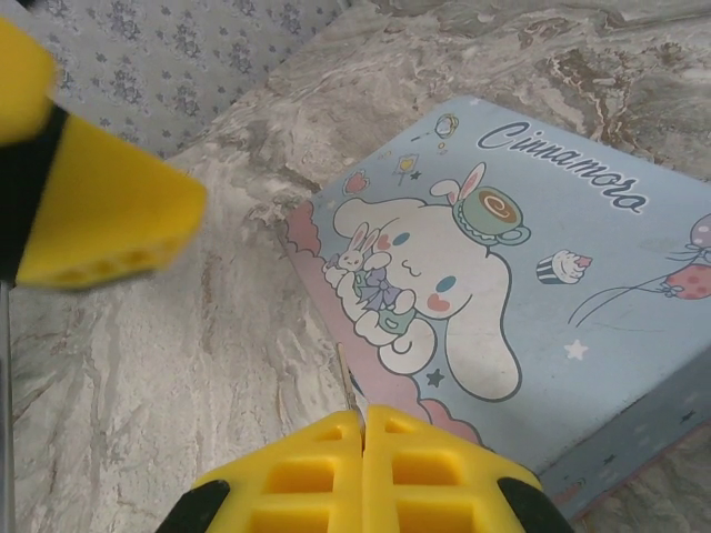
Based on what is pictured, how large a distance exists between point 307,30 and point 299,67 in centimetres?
16.1

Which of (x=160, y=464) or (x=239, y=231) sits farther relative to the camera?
(x=239, y=231)

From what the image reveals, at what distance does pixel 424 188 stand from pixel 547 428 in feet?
0.384

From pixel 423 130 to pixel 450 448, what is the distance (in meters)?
0.186

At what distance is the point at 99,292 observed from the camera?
450 millimetres

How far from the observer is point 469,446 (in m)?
0.072

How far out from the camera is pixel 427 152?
0.698 ft

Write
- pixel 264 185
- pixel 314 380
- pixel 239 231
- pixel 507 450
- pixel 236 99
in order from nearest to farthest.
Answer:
pixel 507 450 → pixel 314 380 → pixel 239 231 → pixel 264 185 → pixel 236 99

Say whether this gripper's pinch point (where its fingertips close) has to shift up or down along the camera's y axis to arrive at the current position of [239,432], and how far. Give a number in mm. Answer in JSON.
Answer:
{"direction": "down", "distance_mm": 61}

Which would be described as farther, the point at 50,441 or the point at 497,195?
the point at 50,441

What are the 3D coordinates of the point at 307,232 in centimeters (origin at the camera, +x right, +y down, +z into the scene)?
(-2.5, -1.7, 21.7)

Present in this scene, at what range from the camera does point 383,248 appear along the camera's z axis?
0.184m

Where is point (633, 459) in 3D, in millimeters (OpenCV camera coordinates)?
(90, 63, 139)

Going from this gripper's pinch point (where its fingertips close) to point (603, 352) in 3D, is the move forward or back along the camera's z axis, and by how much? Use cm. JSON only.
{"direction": "forward", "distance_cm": 2.2}

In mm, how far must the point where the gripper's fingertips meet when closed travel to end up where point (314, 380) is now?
163

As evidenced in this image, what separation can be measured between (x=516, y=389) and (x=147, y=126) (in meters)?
0.684

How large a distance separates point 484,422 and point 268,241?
0.280m

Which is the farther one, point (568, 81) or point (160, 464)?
point (568, 81)

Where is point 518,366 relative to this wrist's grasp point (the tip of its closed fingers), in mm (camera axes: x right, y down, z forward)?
(45, -7, 31)

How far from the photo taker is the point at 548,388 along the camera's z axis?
0.116m

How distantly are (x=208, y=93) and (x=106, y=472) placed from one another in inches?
22.80

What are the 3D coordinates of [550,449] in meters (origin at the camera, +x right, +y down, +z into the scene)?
(0.048, 0.045, 0.106)

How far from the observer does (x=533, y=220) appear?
0.157m

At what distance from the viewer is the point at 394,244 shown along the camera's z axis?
18.3 centimetres

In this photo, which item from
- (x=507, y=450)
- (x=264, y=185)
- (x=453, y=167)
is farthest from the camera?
(x=264, y=185)

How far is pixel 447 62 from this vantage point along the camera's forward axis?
1.412 ft

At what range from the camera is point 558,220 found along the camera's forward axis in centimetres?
15.2
